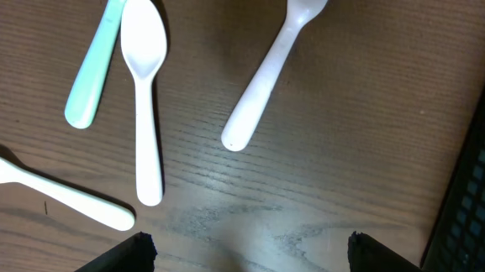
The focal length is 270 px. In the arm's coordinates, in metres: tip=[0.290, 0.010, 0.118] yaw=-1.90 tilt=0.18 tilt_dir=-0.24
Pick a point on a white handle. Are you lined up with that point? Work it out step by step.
White handle: pixel (148, 159)
Spot straight below the gripper: (250, 148)
Offset right in the picture ≈ -0.082 m
Offset up in the picture ≈ -0.009 m
Picture right, in the arm's axes = (cos(yaw), sin(yaw)) = (cos(-1.90), sin(-1.90)) = (-0.323, -0.946)
Picture up, in the arm's axes = (-sin(yaw), cos(yaw)) = (0.946, -0.323)
Move = offset right × picture right + offset up × picture up = -0.082 × (-0.323, -0.946) + (-0.009) × (0.946, -0.323) = (0.018, 0.080) m
Goal = tip + move = (0.290, 0.010) + (0.018, 0.080) = (0.308, 0.090) m
Distance to move = √(0.018² + 0.080²) = 0.082 m
Lined up (within 0.02 m)? 0.082 ≥ 0.02, so no
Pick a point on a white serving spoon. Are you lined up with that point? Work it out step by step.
White serving spoon: pixel (241, 116)
Spot straight below the gripper: (250, 148)
Offset right in the picture ≈ -0.007 m
Offset up in the picture ≈ 0.027 m
Picture right, in the arm's axes = (cos(yaw), sin(yaw)) = (cos(-1.90), sin(-1.90)) = (-0.323, -0.946)
Picture up, in the arm's axes = (-sin(yaw), cos(yaw)) = (0.946, -0.323)
Move = offset right × picture right + offset up × picture up = -0.007 × (-0.323, -0.946) + 0.027 × (0.946, -0.323) = (0.028, -0.002) m
Goal = tip + move = (0.290, 0.010) + (0.028, -0.002) = (0.318, 0.008) m
Distance to move = √(0.028² + (-0.002)²) = 0.028 m
Lined up (within 0.02 m)? 0.028 ≥ 0.02, so no
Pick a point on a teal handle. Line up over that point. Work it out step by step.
Teal handle: pixel (84, 96)
Spot straight below the gripper: (250, 148)
Offset right in the picture ≈ -0.126 m
Offset up in the picture ≈ 0.040 m
Picture right, in the arm's axes = (cos(yaw), sin(yaw)) = (cos(-1.90), sin(-1.90)) = (-0.323, -0.946)
Picture up, in the arm's axes = (-sin(yaw), cos(yaw)) = (0.946, -0.323)
Move = offset right × picture right + offset up × picture up = -0.126 × (-0.323, -0.946) + 0.040 × (0.946, -0.323) = (0.079, 0.106) m
Goal = tip + move = (0.290, 0.010) + (0.079, 0.106) = (0.369, 0.116) m
Distance to move = √(0.079² + 0.106²) = 0.132 m
Lined up to begin with (within 0.02 m)? 0.132 ≥ 0.02, so no
